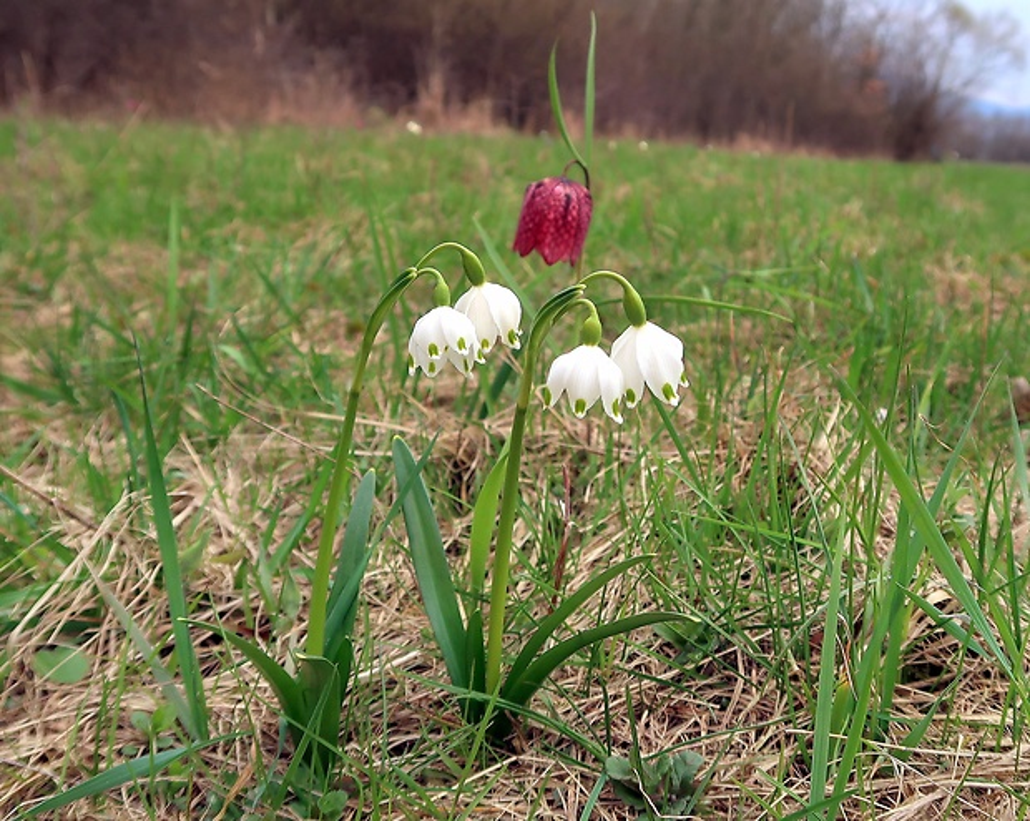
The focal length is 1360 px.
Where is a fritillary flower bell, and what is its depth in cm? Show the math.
Pixel: (554, 220)
Opposite edges: (542, 256), (568, 178)
Apparent span = √((568 - 542)² + (256 - 178)²) = 82 px
True span ≈ 3.2 cm
Distance = focal length × true span / apparent span = 1360 × 3.2 / 82 = 53.1 cm
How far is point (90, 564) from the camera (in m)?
0.528
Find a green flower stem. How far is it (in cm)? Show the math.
Pixel: (510, 484)
Opposite edges: (487, 690), (550, 298)
Apparent span = √((550 - 487)² + (690 - 298)²) = 397 px
True span ≈ 12.5 cm
Distance = focal length × true span / apparent span = 1360 × 12.5 / 397 = 42.8 cm
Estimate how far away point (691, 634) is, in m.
0.493
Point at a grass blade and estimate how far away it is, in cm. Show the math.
Pixel: (173, 572)
Opposite edges: (137, 349), (200, 738)
Apparent span = √((200 - 137)² + (738 - 349)²) = 394 px
True span ≈ 13.2 cm
Distance = focal length × true span / apparent span = 1360 × 13.2 / 394 = 45.6 cm
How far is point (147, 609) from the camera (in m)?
0.520
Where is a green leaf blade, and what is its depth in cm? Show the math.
Pixel: (431, 567)
Opposite edges: (397, 437), (464, 687)
Apparent span = √((464 - 397)² + (687 - 437)²) = 259 px
True span ≈ 8.8 cm
Distance = focal length × true span / apparent span = 1360 × 8.8 / 259 = 46.2 cm
